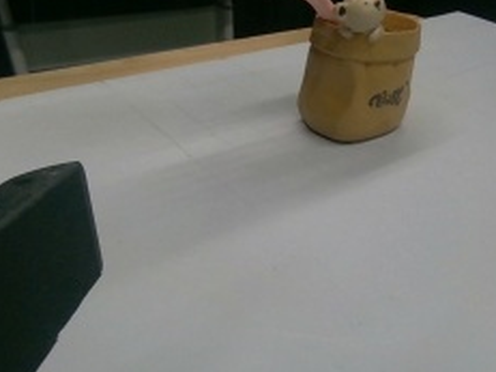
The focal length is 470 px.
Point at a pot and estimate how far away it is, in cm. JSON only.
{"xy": [359, 80], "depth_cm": 31.1}
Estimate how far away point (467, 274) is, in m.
0.236
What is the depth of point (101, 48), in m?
1.646
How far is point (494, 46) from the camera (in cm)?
57.1
